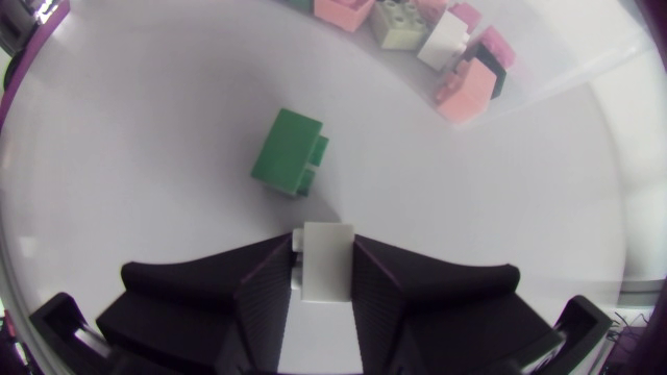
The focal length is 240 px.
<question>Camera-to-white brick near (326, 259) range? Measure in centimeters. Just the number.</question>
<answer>8.8</answer>
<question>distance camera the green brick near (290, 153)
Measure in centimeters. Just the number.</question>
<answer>9.1</answer>
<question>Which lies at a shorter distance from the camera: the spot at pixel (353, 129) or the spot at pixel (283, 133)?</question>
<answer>spot at pixel (283, 133)</answer>
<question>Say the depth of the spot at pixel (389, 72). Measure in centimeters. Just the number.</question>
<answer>13.9</answer>
